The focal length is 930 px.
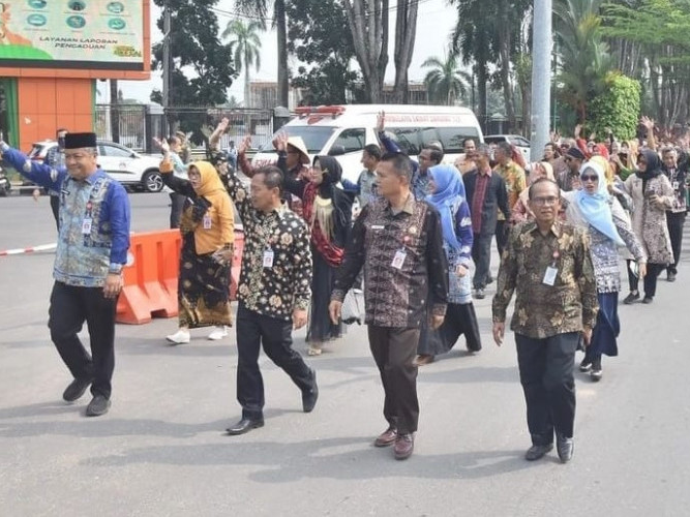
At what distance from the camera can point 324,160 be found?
757 centimetres

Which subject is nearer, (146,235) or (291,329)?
(291,329)

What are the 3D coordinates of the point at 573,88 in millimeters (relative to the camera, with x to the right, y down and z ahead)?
(7176, -5341, 29285)

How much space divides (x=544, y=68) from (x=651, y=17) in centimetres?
1733

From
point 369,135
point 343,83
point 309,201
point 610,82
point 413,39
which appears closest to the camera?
point 309,201

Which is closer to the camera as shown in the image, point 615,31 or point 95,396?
point 95,396

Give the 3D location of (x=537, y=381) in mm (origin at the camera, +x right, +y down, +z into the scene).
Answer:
(1116, 711, 5411)

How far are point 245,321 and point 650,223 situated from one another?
6.60 metres

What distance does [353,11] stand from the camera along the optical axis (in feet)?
128

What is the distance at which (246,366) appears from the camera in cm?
586

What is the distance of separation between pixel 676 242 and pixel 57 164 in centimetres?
829

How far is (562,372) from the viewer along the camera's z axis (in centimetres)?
523

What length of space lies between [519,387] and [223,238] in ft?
9.10

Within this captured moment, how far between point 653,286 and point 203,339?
17.6 feet

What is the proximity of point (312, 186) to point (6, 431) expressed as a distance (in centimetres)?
316

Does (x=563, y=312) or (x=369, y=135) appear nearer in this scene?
(x=563, y=312)

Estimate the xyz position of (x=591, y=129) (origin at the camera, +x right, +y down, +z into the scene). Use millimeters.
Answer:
(7303, -3820, 27676)

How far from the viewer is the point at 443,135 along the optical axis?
22204mm

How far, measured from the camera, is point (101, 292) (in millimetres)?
6155

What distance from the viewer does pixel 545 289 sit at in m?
5.31

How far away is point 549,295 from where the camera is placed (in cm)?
530

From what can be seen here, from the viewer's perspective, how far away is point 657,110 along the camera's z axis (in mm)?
54635

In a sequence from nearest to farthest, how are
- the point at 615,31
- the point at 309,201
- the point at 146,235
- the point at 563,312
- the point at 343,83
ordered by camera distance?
the point at 563,312 → the point at 309,201 → the point at 146,235 → the point at 615,31 → the point at 343,83
